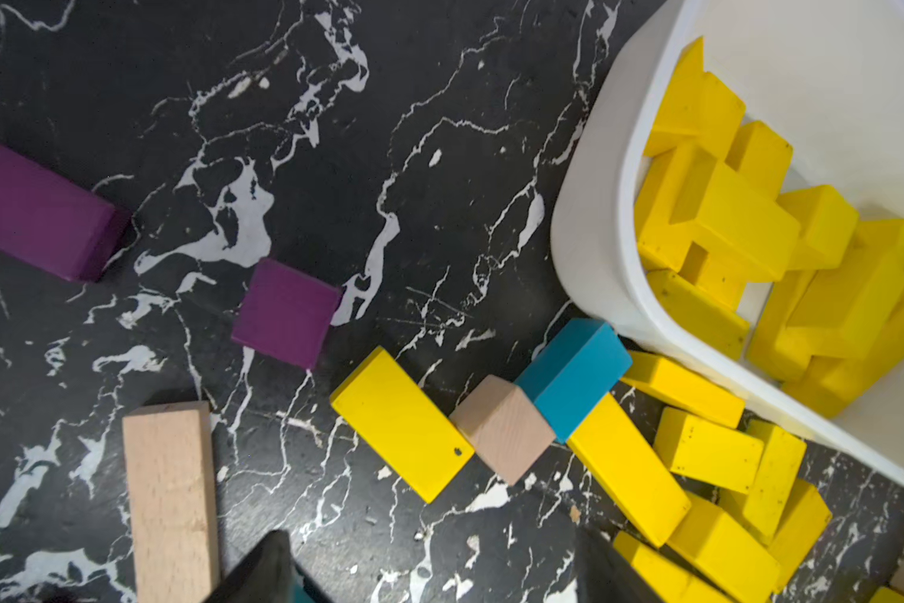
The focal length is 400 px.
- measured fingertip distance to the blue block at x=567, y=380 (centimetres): 10.1
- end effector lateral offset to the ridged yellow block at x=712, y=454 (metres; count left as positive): -0.148
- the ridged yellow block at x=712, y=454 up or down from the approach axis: down
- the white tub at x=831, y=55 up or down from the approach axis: up
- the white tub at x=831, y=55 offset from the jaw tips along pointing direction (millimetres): 150
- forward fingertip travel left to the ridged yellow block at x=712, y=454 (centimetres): 9.7
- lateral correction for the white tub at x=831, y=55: right
